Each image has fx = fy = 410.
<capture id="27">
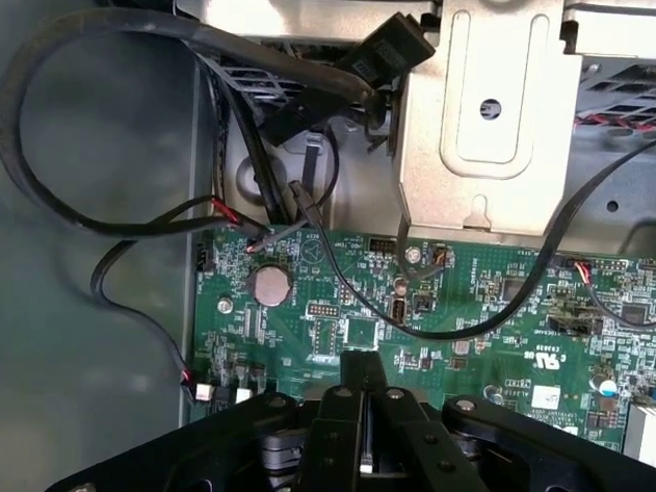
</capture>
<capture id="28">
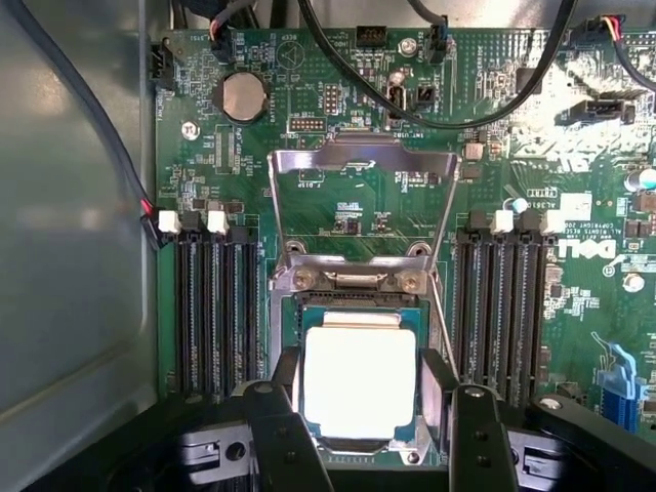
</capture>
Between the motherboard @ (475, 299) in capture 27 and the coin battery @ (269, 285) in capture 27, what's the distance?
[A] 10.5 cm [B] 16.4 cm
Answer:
[A] 10.5 cm
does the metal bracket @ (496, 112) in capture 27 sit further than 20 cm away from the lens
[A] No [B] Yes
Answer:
[A] No
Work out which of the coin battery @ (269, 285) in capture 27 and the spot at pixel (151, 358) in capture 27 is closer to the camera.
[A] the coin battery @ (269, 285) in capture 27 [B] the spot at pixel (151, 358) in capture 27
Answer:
[B] the spot at pixel (151, 358) in capture 27
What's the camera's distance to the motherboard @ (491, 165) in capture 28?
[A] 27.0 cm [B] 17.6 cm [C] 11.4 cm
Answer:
[B] 17.6 cm
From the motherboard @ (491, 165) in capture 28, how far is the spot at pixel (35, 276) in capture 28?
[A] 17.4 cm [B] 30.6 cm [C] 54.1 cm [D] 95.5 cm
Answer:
[A] 17.4 cm
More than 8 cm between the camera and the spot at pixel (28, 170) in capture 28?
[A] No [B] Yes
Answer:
[B] Yes
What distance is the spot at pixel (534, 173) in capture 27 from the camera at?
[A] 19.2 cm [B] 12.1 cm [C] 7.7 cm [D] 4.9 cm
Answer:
[B] 12.1 cm
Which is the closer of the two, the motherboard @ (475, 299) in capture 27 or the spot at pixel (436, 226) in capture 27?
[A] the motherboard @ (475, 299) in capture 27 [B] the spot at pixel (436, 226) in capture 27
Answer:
[B] the spot at pixel (436, 226) in capture 27
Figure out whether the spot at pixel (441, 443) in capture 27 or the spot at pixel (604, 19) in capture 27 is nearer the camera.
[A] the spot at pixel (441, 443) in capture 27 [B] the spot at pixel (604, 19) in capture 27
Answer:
[A] the spot at pixel (441, 443) in capture 27
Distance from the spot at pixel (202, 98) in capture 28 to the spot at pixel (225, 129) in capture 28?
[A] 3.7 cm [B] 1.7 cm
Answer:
[B] 1.7 cm
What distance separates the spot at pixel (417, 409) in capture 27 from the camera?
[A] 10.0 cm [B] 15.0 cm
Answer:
[A] 10.0 cm
